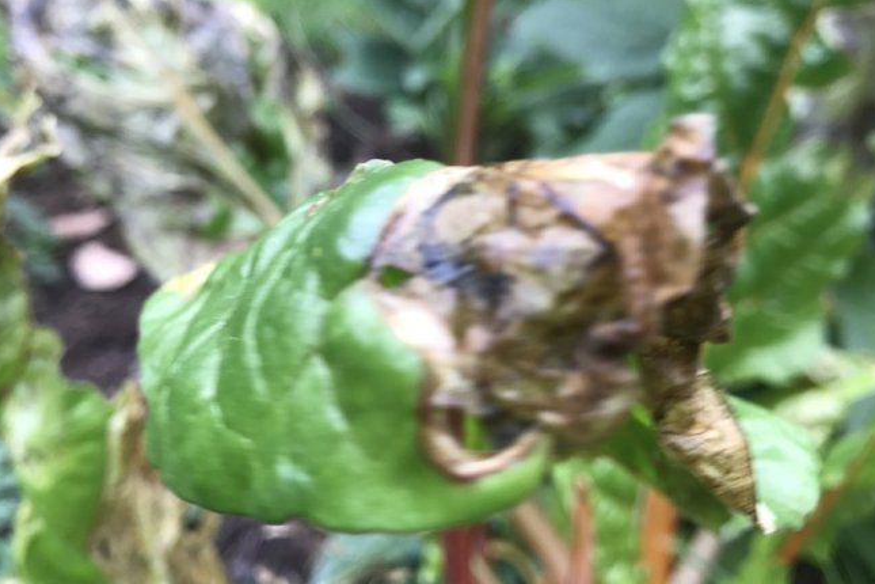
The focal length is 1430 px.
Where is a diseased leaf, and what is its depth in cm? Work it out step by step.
Position in the image: (451, 338)
Endpoints: (152, 414), (733, 262)
Size in pixels = √((733 − 152)² + (414 − 262)²) = 601 px
Physical size ≈ 15.0 cm
Depth = focal length × physical size ÷ size in pixels = 1430 × 15.0 ÷ 601 = 35.7 cm
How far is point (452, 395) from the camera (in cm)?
35.4
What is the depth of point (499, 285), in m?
0.352
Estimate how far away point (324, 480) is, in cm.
36.4
